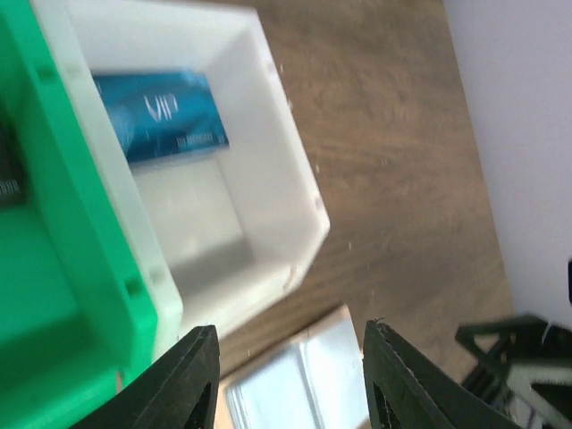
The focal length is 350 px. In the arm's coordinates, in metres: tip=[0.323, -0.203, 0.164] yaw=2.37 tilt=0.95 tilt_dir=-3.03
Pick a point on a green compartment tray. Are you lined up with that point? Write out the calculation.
Green compartment tray: at (78, 316)
Spot straight below the gripper: (172, 331)
Offset right in the picture ≈ -0.024 m
Offset up in the picture ≈ 0.006 m
Picture right, in the arm's axes = (cos(yaw), sin(yaw)) = (cos(2.37), sin(2.37)) = (-0.717, 0.697)
Picture up, in the arm's axes = (-sin(yaw), cos(yaw)) = (-0.697, -0.717)
Move = offset right × picture right + offset up × picture up = -0.024 × (-0.717, 0.697) + 0.006 × (-0.697, -0.717) = (0.013, -0.021) m
Goal = tip + move = (0.323, -0.203) + (0.013, -0.021) = (0.336, -0.224) m
Distance to move = √(0.013² + (-0.021)²) = 0.025 m
Lined up (within 0.02 m)? 0.025 ≥ 0.02, so no
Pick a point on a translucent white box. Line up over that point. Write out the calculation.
Translucent white box: at (233, 222)
Spot straight below the gripper: (172, 331)
Offset right in the picture ≈ 0.075 m
Offset up in the picture ≈ 0.073 m
Picture right, in the arm's axes = (cos(yaw), sin(yaw)) = (cos(2.37), sin(2.37)) = (-0.717, 0.697)
Picture up, in the arm's axes = (-sin(yaw), cos(yaw)) = (-0.697, -0.717)
Move = offset right × picture right + offset up × picture up = 0.075 × (-0.717, 0.697) + 0.073 × (-0.697, -0.717) = (-0.105, 0.000) m
Goal = tip + move = (0.323, -0.203) + (-0.105, 0.000) = (0.218, -0.203) m
Distance to move = √((-0.105)² + 0.000²) = 0.105 m
Lined up before the move (within 0.02 m)? 0.105 ≥ 0.02, so no
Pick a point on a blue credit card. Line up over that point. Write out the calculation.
Blue credit card: at (164, 113)
Spot straight below the gripper: (172, 331)
Offset right in the picture ≈ 0.004 m
Offset up in the picture ≈ 0.127 m
Picture right, in the arm's axes = (cos(yaw), sin(yaw)) = (cos(2.37), sin(2.37)) = (-0.717, 0.697)
Picture up, in the arm's axes = (-sin(yaw), cos(yaw)) = (-0.697, -0.717)
Move = offset right × picture right + offset up × picture up = 0.004 × (-0.717, 0.697) + 0.127 × (-0.697, -0.717) = (-0.091, -0.088) m
Goal = tip + move = (0.323, -0.203) + (-0.091, -0.088) = (0.232, -0.291) m
Distance to move = √((-0.091)² + (-0.088)²) = 0.127 m
Lined up before the move (within 0.02 m)? 0.127 ≥ 0.02, so no
